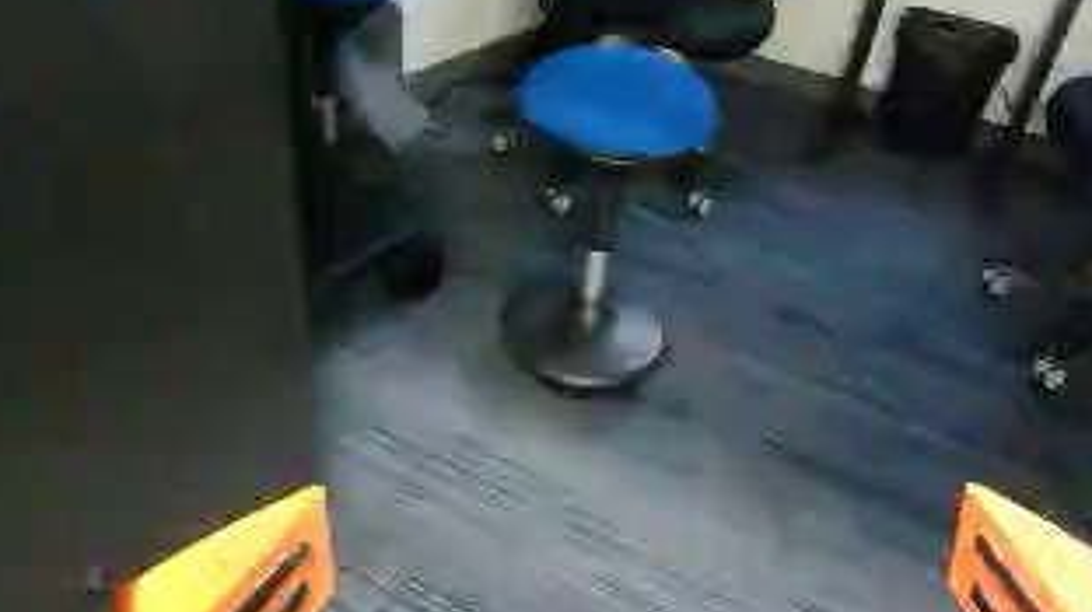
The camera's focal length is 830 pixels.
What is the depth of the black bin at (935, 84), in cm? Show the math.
True size ≈ 31.3 cm
Endpoints: (893, 73), (988, 98)
Size in pixels = √((988 − 893)² + (98 − 73)²) = 98 px
Distance = focal length × true size ÷ size in pixels = 830 × 31.3 ÷ 98 = 265.1 cm
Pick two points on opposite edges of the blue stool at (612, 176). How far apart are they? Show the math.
True size ≈ 59.6 cm
Endpoints: (596, 391), (622, 46)
Size in pixels = √((622 − 596)² + (391 − 46)²) = 346 px
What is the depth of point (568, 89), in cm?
130.1
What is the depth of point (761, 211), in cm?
228.5
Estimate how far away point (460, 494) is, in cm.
133.4
